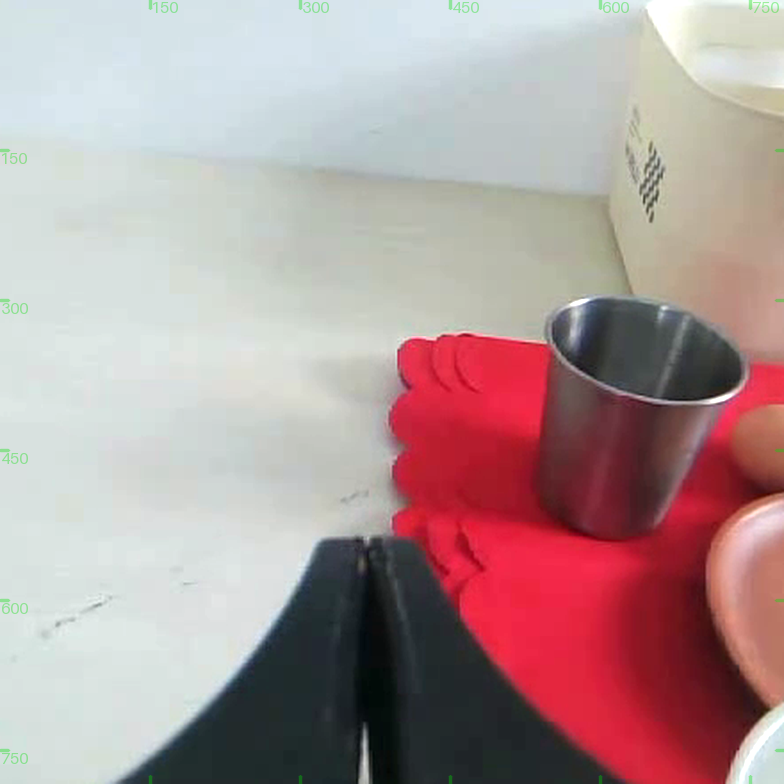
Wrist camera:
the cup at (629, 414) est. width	6.5 centimetres
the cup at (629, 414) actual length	10.1 centimetres
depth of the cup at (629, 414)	31.9 centimetres
